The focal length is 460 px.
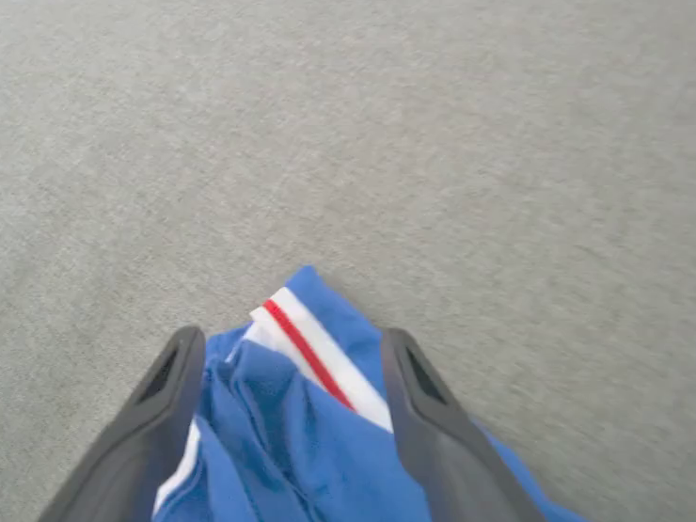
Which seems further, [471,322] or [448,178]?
[448,178]

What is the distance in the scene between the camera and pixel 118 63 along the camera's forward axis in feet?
0.888

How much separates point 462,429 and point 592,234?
5.35 inches

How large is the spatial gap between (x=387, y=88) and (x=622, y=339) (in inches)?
5.82

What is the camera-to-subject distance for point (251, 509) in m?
0.125

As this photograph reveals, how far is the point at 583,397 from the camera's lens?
15.9cm

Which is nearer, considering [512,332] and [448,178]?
[512,332]

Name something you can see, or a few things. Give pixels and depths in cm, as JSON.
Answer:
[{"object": "bunched garment", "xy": [297, 500], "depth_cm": 12.8}]

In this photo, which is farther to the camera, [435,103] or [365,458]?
[435,103]

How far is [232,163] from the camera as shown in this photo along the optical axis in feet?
0.720

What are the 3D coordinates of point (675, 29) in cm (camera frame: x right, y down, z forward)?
(15.8, -11.2, 24.2)

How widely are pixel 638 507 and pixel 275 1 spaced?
0.298 meters

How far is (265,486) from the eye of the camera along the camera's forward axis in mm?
131

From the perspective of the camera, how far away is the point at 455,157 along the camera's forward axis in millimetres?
208

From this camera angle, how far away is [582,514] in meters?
0.145

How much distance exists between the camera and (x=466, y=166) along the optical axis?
20.6cm

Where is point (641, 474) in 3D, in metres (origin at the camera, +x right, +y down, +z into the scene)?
(0.090, 0.066, 0.148)

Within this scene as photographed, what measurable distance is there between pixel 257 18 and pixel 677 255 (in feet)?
0.792
